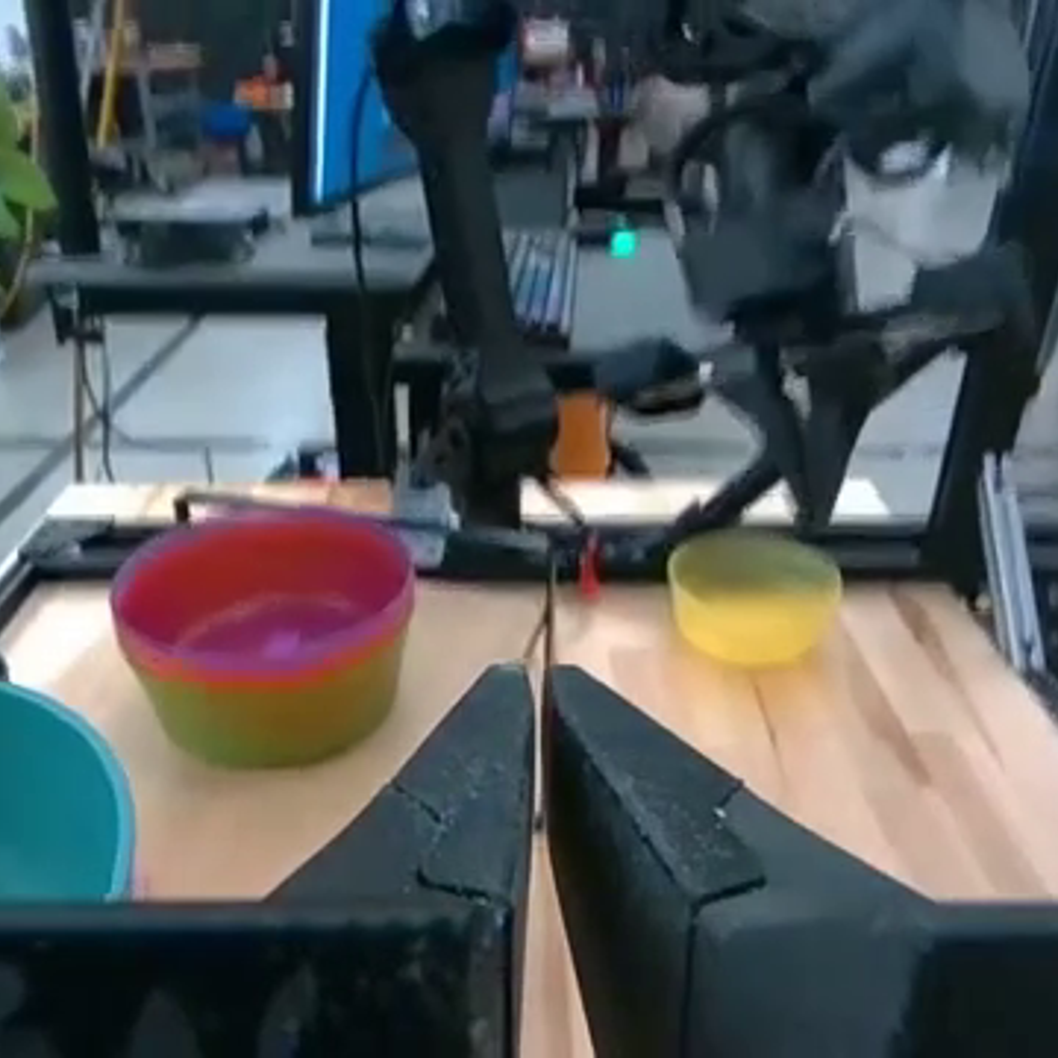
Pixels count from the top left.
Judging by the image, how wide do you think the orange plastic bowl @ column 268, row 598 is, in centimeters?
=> About 10.2 cm.
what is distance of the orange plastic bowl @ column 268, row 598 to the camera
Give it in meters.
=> That's 0.429 m.
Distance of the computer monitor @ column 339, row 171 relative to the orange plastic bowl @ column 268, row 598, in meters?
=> Looks like 0.645 m.
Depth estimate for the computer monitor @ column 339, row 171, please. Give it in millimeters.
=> Its depth is about 942 mm.
